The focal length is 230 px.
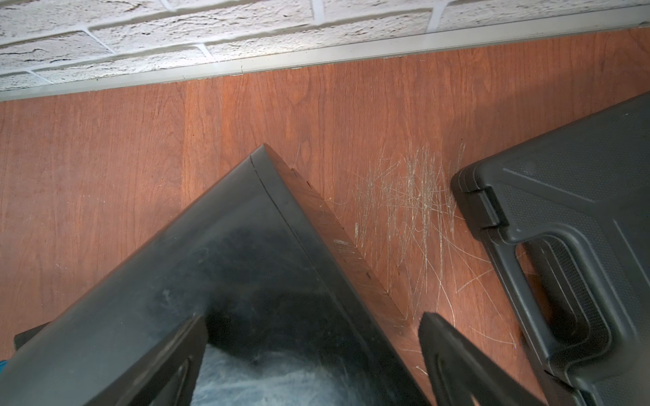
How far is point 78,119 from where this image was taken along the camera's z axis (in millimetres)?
366

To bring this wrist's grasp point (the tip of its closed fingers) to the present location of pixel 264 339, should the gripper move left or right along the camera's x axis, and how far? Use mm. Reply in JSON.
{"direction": "left", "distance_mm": 21}

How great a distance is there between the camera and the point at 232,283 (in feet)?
0.320

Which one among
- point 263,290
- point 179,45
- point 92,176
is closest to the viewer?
point 263,290

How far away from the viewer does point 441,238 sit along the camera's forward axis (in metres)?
0.247

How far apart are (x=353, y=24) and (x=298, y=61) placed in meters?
0.080

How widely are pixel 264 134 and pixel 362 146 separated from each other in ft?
0.420

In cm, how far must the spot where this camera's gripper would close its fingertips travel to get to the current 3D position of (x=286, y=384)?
2.1

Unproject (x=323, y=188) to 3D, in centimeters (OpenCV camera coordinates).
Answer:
(1.0, -1.3, 27.8)

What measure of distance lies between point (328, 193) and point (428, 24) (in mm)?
226

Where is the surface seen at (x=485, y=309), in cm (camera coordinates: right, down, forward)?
(17.5, 10.4, 23.3)

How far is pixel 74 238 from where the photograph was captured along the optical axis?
341mm

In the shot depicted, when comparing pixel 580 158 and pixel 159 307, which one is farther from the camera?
pixel 580 158

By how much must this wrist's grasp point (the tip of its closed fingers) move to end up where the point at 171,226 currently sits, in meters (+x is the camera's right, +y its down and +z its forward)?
(-0.071, -0.038, 0.017)

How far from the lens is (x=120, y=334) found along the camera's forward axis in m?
0.103

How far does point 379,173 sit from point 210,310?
221 mm

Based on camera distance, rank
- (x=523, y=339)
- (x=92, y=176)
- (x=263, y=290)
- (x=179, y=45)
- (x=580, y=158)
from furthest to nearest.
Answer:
(x=92, y=176) > (x=179, y=45) > (x=523, y=339) > (x=580, y=158) > (x=263, y=290)

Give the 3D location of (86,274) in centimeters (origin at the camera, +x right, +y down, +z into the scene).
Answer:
(-33.2, 10.1, 33.1)

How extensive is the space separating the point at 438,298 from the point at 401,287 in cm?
3.8

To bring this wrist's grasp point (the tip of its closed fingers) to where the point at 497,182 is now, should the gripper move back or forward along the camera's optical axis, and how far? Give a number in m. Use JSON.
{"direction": "forward", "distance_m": 0.094}

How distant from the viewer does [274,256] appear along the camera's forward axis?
0.095 metres

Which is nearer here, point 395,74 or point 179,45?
point 395,74

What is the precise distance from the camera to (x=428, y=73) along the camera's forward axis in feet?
0.892

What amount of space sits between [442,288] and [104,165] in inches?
19.17

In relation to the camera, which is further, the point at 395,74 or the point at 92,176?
the point at 92,176

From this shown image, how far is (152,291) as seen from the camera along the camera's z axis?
4.06 inches

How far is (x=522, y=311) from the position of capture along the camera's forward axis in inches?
7.60
